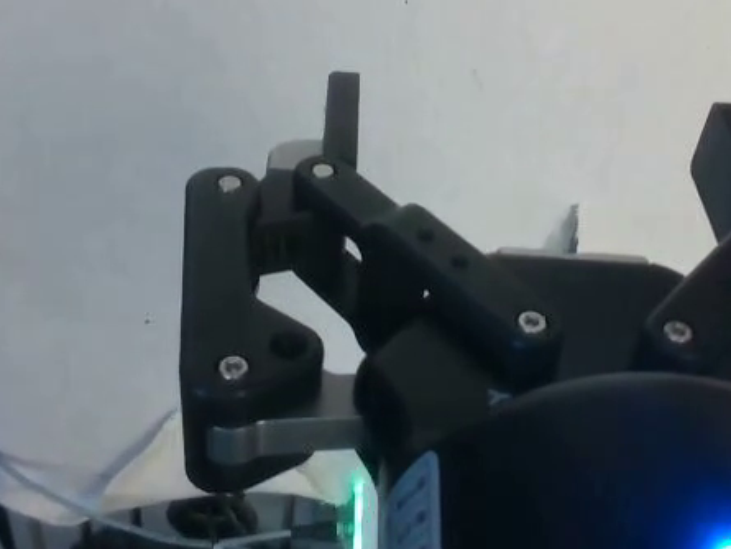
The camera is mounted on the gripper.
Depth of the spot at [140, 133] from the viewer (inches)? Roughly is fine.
22 inches
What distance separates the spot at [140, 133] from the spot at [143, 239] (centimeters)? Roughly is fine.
8 centimeters
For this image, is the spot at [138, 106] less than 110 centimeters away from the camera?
Yep
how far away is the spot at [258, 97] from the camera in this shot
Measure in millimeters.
537 millimeters
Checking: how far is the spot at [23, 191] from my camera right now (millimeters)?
590 millimeters
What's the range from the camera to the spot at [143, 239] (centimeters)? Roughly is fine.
61 centimeters
